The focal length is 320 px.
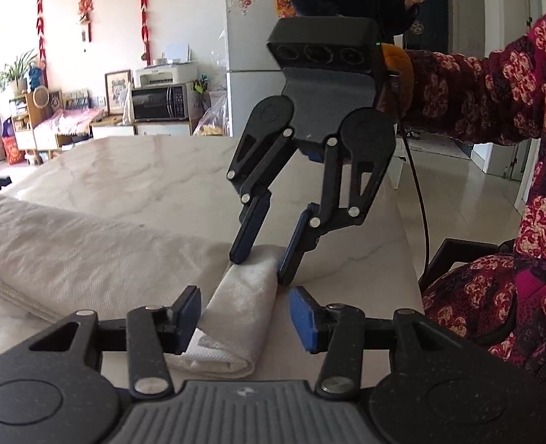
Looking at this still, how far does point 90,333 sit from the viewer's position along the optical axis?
0.249ft

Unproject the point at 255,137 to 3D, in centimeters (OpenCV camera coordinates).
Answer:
(-1.2, -6.3, 23.3)

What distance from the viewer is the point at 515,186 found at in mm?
2137

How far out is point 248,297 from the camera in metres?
0.174

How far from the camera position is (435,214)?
69.43 inches

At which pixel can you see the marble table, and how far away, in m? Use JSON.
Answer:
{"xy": [151, 175], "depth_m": 0.363}

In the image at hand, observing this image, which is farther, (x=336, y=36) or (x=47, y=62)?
(x=47, y=62)

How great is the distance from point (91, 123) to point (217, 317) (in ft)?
9.108

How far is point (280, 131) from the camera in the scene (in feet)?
0.749

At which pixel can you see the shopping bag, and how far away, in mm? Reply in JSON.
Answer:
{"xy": [82, 260], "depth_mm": 187}

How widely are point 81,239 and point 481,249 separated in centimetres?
50.7

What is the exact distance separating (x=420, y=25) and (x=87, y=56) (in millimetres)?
3283

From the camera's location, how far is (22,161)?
9.000ft

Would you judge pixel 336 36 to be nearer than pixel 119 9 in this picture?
Yes

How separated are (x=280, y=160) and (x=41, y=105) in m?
3.435

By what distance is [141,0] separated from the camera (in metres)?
1.929

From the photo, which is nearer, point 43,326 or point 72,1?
point 43,326

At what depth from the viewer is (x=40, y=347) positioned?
2.41 inches

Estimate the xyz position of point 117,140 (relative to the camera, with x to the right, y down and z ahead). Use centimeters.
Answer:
(-28.0, -14.8, 51.3)
